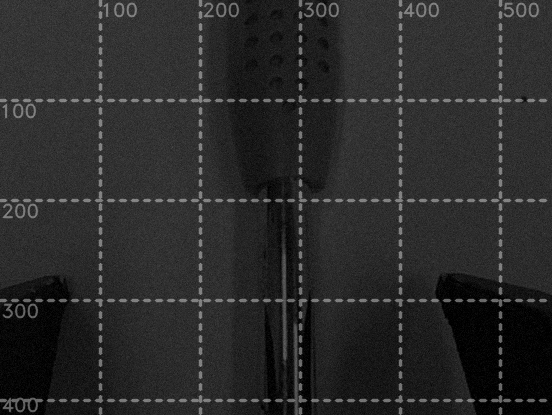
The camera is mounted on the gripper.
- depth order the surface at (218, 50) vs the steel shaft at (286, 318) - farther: the surface at (218, 50)
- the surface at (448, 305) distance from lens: 9.8 cm
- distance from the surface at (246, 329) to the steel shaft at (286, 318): 1.4 cm
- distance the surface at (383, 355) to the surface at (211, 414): 3.3 cm
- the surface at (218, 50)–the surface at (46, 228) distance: 5.1 cm
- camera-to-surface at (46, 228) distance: 10.2 cm
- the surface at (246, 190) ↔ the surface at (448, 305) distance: 4.0 cm
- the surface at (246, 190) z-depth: 10.5 cm
